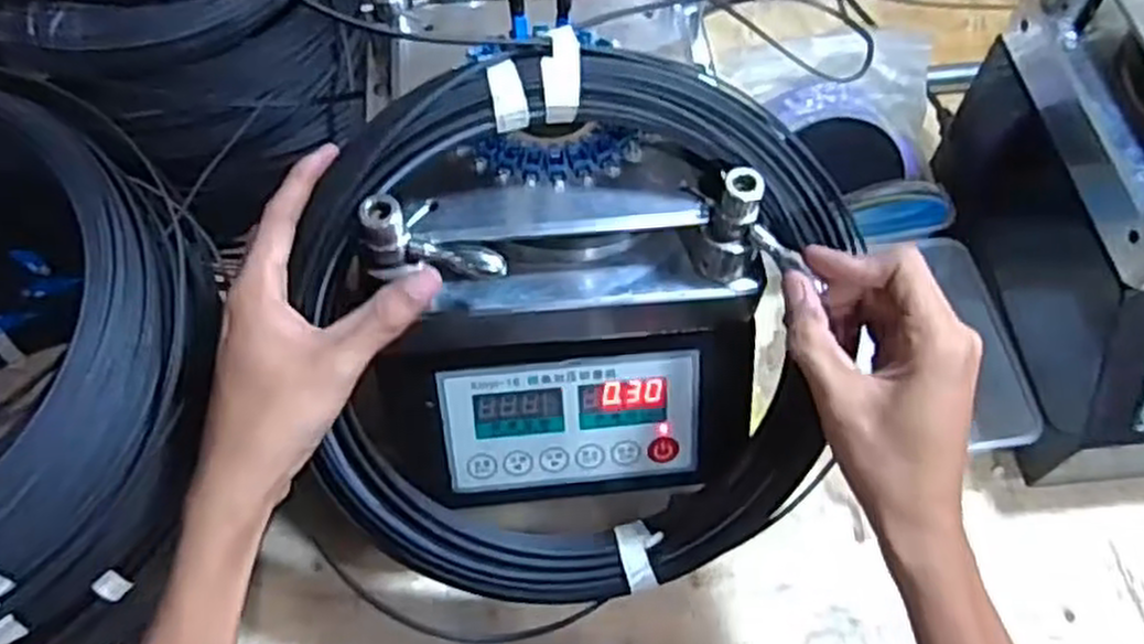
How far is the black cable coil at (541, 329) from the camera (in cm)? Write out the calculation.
Edge pixels: (294, 247), (860, 247)
True size ≈ 30.7 cm
Size in pixels = 860 − 294 = 566 px
Focal length ≈ 860 px
Distance from the camera = focal length × true size / size in pixels = 860 × 30.7 / 566 = 46.6 cm
